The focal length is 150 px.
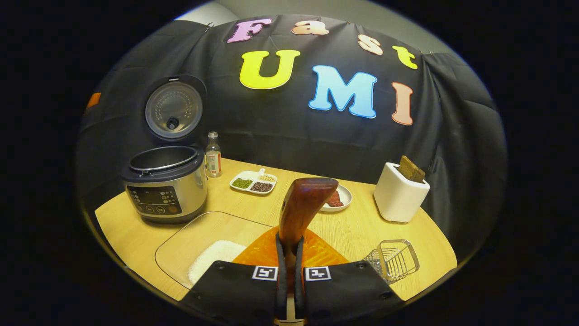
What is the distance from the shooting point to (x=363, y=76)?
0.605 m

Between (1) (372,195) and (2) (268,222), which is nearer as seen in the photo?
(2) (268,222)

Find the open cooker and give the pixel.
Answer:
(163, 186)

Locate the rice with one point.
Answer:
(212, 259)

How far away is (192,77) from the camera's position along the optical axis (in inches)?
9.80

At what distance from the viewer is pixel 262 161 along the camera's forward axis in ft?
2.664

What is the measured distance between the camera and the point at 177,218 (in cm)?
24.4

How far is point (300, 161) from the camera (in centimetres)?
80.0

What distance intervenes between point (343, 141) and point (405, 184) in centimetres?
48.2

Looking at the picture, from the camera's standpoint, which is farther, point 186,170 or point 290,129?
point 290,129

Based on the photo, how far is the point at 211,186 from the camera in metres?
0.472

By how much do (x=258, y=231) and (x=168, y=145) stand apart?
1.311ft

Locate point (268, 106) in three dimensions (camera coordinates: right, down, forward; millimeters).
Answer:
(-120, -358, 704)

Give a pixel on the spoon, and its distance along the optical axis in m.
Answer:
(302, 209), 0.085 m

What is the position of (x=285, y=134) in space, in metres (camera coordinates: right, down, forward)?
(-0.028, -0.189, 0.755)

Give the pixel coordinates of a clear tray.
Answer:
(181,237)

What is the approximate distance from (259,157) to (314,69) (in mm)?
652

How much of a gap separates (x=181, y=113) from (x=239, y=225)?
402mm

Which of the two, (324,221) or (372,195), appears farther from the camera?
(372,195)

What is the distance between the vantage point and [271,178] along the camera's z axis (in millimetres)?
588

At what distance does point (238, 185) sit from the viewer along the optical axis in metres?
0.499
